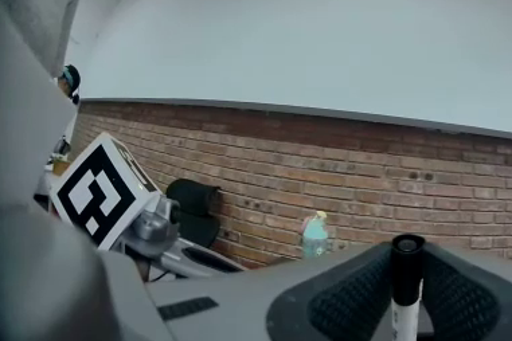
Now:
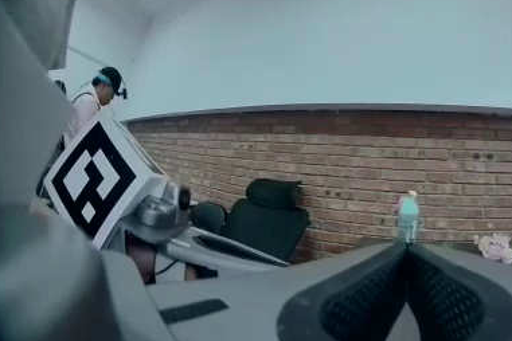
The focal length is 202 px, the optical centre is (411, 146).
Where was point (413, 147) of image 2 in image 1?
[343, 159]
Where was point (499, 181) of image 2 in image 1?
[437, 206]
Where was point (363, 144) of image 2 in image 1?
[289, 152]
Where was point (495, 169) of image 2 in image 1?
[433, 192]
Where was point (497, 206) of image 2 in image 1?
[434, 233]
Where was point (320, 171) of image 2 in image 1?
[242, 177]
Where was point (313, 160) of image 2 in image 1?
[237, 165]
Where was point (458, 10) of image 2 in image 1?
[412, 15]
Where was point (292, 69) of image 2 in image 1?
[228, 62]
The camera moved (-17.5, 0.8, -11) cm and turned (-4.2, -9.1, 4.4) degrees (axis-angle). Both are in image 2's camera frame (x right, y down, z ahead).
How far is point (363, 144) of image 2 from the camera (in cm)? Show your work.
Same point in image 1: (289, 152)
Lens distortion: too large to triangulate
Depth by eye: about 108.6 cm
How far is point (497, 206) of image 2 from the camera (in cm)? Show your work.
Same point in image 1: (434, 233)
Lens distortion: too large to triangulate
Depth by eye: about 98.4 cm
